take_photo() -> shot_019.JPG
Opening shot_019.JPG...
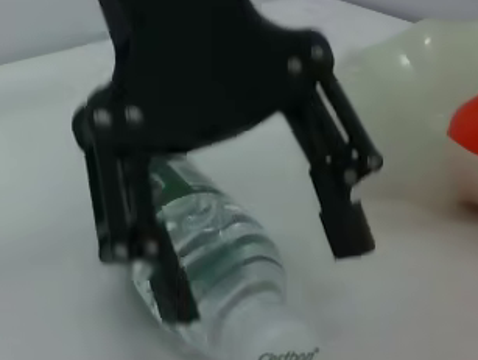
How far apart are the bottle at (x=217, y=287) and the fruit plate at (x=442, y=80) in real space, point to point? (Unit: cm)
~27.1 cm
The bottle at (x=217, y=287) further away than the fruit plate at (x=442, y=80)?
nope
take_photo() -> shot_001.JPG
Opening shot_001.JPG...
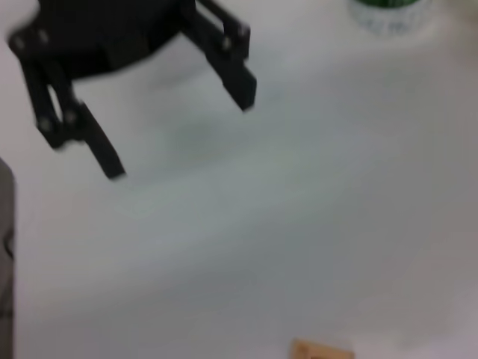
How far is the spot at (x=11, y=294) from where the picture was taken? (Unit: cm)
~29.9 cm
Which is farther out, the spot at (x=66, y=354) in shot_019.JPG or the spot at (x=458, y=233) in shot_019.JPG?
the spot at (x=458, y=233) in shot_019.JPG
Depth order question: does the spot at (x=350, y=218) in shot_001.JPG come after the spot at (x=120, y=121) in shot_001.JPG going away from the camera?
nope
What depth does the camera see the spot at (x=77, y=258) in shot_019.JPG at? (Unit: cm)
~50.0 cm
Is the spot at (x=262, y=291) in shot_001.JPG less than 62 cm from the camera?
yep
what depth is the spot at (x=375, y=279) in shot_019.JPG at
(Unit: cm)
~44.9 cm
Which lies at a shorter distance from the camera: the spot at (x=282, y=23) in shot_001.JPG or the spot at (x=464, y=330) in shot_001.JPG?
the spot at (x=464, y=330) in shot_001.JPG
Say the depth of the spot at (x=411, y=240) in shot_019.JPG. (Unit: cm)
~47.8 cm
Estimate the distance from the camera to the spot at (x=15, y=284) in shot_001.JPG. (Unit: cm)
~30.2 cm
